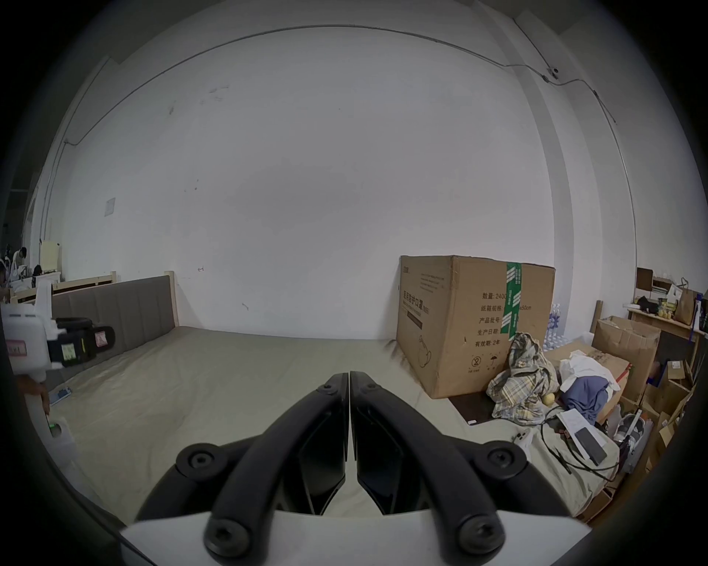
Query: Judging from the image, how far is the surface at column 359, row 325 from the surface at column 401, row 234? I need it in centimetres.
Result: 58.6
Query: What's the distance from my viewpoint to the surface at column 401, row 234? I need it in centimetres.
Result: 116.2
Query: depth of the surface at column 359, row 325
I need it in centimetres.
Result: 121.8
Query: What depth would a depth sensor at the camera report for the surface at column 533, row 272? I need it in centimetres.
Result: 59.4
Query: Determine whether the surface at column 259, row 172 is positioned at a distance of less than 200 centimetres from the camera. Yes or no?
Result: yes
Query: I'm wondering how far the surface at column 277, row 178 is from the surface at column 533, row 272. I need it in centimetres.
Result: 135.2
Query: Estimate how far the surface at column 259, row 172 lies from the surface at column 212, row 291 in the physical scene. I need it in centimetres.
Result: 80.0
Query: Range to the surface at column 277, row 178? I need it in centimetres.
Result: 108.7
